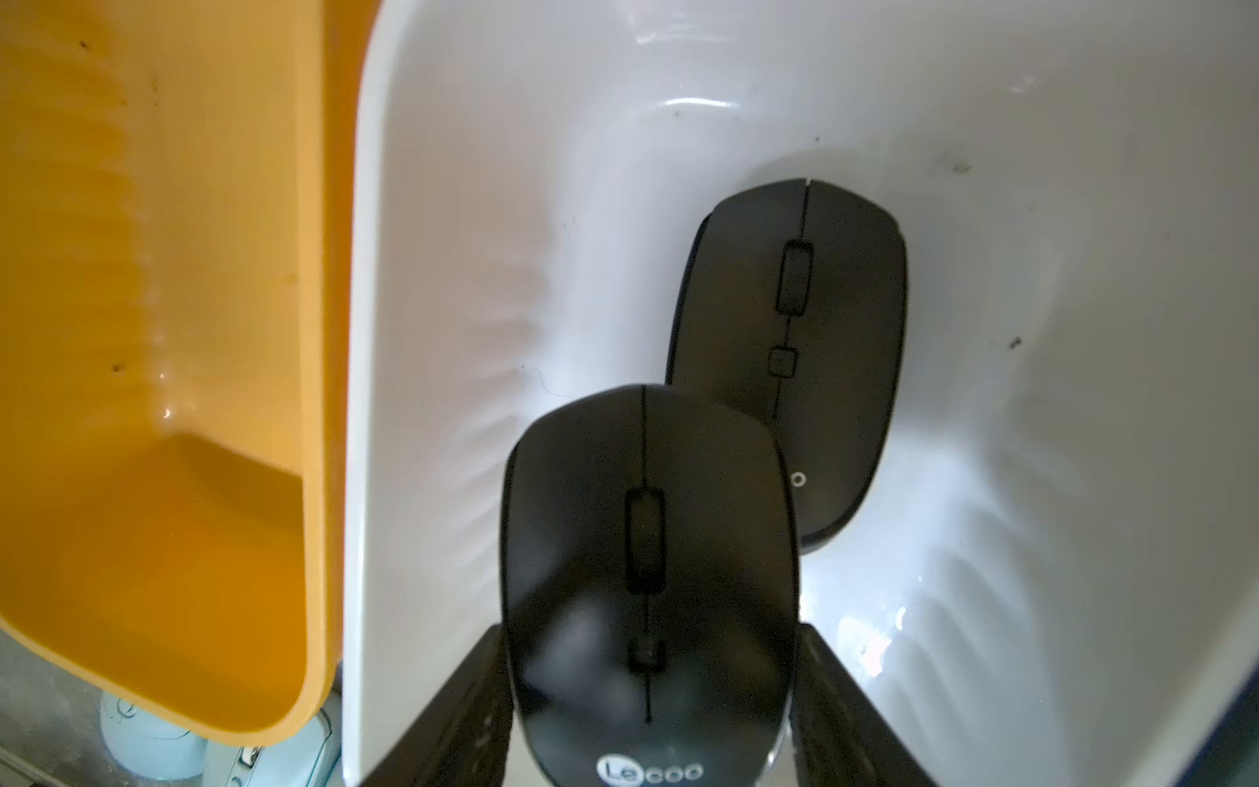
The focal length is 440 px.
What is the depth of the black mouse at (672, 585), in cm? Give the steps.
Actual size ≈ 4.9 cm
Edge pixels: (501, 588), (798, 584)
Size in pixels = √((798 - 501)² + (588 - 584)²) = 297 px
Depth = focal length × actual size / size in pixels = 440 × 4.9 / 297 = 7.3 cm
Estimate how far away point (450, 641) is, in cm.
13.3
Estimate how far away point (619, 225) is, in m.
0.133
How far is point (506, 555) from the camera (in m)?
0.074
